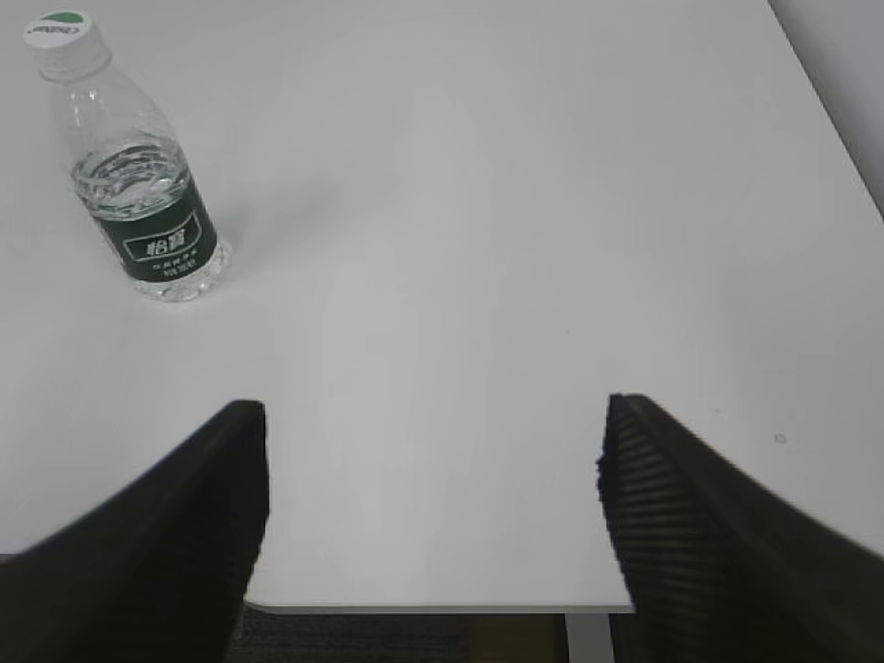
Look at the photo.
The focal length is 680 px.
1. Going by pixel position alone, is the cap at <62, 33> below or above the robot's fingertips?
above
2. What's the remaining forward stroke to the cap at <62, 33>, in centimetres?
23.6
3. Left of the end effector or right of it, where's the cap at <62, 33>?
left
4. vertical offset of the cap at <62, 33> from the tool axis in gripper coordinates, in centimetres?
5.8 up
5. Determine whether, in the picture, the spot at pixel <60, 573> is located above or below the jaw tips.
below
